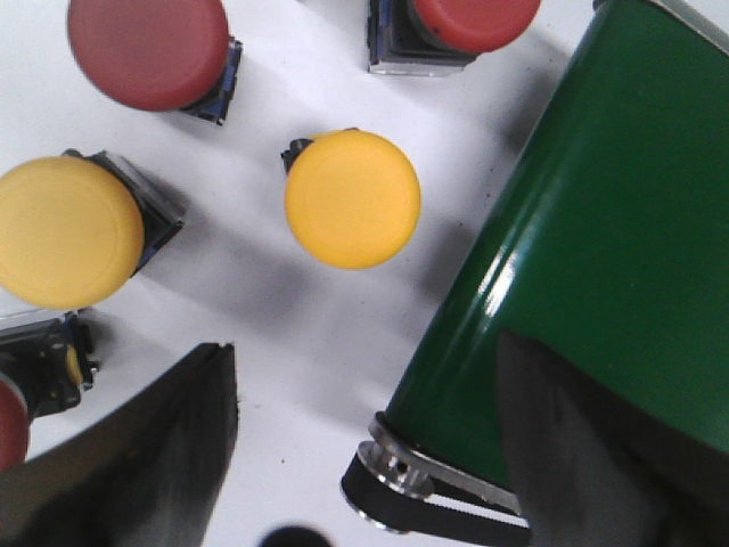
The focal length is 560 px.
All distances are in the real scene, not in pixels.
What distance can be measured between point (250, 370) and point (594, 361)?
5.17 inches

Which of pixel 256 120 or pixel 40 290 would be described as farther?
pixel 256 120

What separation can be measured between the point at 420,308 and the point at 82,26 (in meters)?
0.160

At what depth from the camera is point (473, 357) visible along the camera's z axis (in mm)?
171

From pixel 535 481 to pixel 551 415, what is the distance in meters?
0.014

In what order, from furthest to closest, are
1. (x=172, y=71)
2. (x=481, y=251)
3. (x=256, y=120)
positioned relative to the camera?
(x=256, y=120) > (x=481, y=251) > (x=172, y=71)

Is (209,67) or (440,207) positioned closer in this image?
(209,67)

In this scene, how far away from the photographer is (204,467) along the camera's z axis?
98 millimetres

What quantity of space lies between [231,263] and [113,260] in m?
0.081

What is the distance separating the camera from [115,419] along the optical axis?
3.26 inches

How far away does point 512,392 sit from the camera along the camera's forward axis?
0.382ft

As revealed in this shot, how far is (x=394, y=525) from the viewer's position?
0.171m

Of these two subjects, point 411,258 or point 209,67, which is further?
point 411,258

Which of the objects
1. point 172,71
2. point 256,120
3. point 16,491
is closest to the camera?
point 16,491

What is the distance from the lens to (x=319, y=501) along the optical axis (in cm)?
24.4

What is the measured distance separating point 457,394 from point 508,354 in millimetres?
57

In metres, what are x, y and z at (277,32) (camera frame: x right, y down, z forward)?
(-0.034, -0.083, 0.215)

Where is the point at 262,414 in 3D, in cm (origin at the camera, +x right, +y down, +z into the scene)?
(-4.3, 6.9, 23.4)

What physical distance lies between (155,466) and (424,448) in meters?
0.110

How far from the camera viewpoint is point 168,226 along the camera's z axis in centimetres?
18.6

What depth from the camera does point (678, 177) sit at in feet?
0.579

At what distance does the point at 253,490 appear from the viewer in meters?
0.238

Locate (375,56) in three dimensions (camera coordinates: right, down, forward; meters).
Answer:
(0.004, -0.070, 0.205)
